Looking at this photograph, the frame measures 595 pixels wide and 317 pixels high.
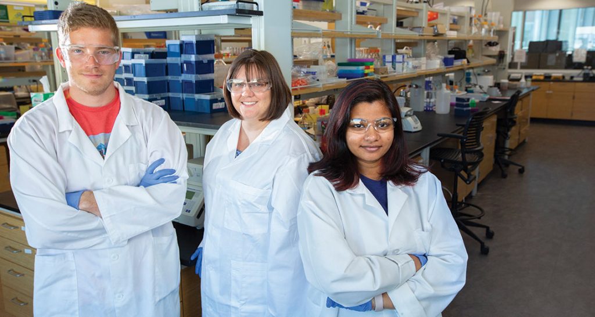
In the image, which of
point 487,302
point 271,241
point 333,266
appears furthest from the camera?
point 487,302

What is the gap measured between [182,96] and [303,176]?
127 centimetres

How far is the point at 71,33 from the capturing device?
1.42 meters

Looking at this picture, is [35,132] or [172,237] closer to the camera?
[35,132]

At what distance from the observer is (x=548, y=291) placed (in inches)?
119

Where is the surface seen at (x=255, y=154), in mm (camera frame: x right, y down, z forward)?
(-152, -14, 1670)

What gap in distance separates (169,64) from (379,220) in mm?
1686

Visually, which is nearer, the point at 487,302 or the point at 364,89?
the point at 364,89

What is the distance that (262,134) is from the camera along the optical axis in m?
1.68

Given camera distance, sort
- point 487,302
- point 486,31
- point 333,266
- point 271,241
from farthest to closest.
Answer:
point 486,31, point 487,302, point 271,241, point 333,266

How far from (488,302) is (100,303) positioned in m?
2.34

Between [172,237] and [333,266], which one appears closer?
[333,266]

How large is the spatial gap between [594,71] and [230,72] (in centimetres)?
1003

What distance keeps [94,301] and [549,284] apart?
2884 mm

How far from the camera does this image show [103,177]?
5.00ft

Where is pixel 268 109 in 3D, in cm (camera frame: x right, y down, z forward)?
(-11, -18, 167)

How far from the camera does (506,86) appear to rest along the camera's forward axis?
24.2 ft

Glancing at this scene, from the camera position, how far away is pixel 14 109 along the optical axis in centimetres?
503

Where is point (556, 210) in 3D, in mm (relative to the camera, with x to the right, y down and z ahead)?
(2558, 513, 4496)

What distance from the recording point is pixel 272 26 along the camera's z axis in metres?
2.12

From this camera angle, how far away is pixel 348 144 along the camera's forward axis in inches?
59.2

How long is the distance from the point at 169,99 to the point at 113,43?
3.90 feet

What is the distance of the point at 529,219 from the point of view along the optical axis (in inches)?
168
